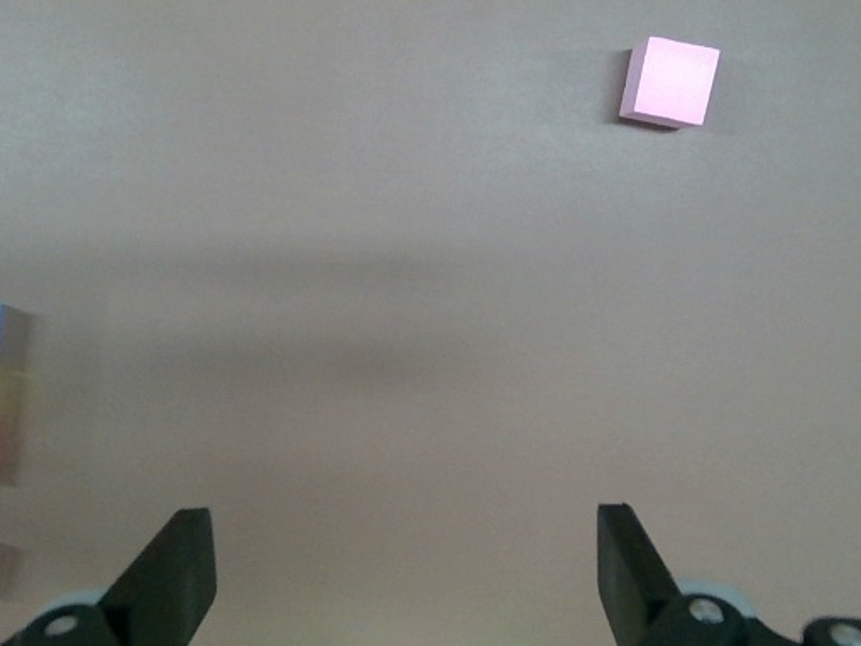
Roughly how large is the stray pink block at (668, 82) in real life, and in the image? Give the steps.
Physical size: about 6.6 cm
Opposite edges: (660, 123), (677, 42)
Apparent size = sqrt((677 - 660)^2 + (123 - 42)^2) = 83 px
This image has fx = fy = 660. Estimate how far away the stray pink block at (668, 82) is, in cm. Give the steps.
Depth = focal length * physical size / apparent size = 660 * 6.6 / 83 = 52.5 cm
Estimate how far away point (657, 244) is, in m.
0.619
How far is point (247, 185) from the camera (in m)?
0.622
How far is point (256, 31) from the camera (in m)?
0.598
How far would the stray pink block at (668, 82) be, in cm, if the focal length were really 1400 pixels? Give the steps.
Depth = focal length * physical size / apparent size = 1400 * 6.6 / 83 = 111.3 cm
